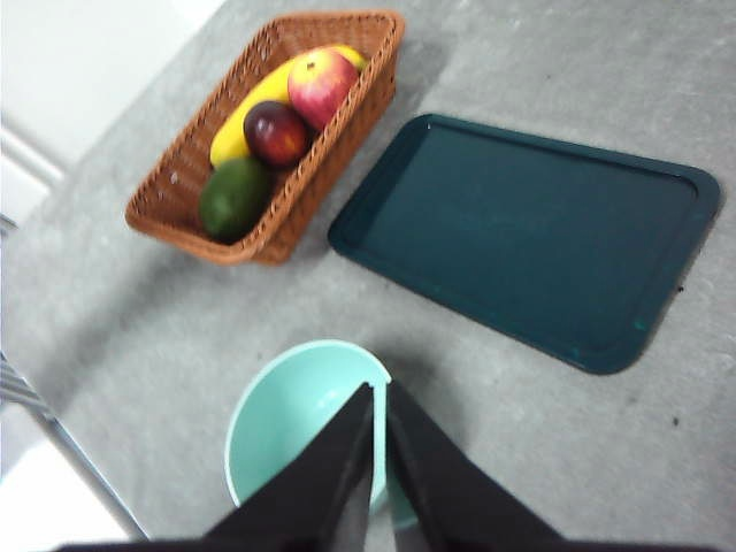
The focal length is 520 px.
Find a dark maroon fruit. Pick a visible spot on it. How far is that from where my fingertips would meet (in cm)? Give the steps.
Where the fingertips would meet: at (381, 399), depth: about 12.3 cm
Dark maroon fruit: at (276, 132), depth: about 47.9 cm
Forward = object depth - fingertip depth = 47.9 - 12.3 = 35.6 cm
Right of the fingertips: about -9.4 cm
Down from the fingertips: about -16.1 cm
Straight-line distance = sqrt(forward^2 + right^2 + down^2) = sqrt(35.6^2 + (-9.4)^2 + (-16.1)^2) = 40.2 cm
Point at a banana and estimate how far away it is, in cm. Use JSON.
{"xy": [231, 136], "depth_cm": 51.4}
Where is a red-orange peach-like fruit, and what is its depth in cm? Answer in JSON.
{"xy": [321, 86], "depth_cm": 46.7}
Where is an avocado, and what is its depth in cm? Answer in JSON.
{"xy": [235, 197], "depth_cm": 46.3}
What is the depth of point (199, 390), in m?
0.439
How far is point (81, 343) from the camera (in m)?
0.532
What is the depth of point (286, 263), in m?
0.475
